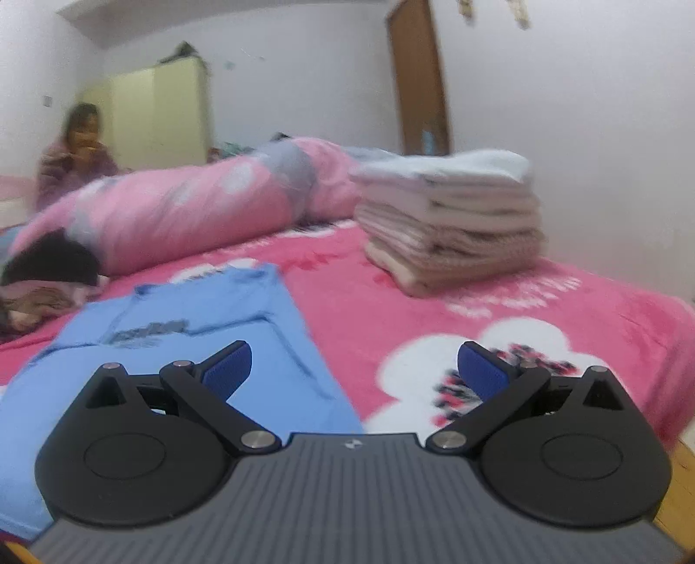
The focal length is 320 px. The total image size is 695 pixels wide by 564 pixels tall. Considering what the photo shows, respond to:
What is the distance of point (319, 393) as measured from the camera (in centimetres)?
24.6

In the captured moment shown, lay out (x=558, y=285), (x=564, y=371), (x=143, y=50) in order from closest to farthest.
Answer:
(x=564, y=371) < (x=558, y=285) < (x=143, y=50)

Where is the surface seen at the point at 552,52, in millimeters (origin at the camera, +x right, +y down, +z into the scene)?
(813, -913, 893)

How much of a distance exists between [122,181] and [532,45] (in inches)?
64.26

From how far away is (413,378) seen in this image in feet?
0.842

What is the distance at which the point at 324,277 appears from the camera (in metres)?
0.537

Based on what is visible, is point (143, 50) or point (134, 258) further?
point (143, 50)

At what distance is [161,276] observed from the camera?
2.110ft

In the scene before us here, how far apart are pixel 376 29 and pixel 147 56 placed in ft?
7.091

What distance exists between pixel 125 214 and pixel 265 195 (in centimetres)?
38.2

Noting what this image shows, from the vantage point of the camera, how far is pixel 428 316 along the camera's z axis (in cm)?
35.9

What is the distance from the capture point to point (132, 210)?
677 mm

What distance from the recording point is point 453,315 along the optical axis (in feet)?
1.157

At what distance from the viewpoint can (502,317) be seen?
330 millimetres

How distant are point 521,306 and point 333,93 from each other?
2.693 metres

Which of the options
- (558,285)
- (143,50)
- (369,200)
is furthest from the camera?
(143,50)

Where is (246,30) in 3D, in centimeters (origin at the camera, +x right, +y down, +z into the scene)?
(-95.1, -218.9, 215.1)

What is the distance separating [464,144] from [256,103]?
1762 mm

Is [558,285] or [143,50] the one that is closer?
[558,285]

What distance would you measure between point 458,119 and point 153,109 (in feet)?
7.489

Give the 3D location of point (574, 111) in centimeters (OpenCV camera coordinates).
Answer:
(85.8, -63.8, 91.6)

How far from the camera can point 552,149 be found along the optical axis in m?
1.102

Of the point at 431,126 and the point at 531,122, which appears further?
the point at 431,126
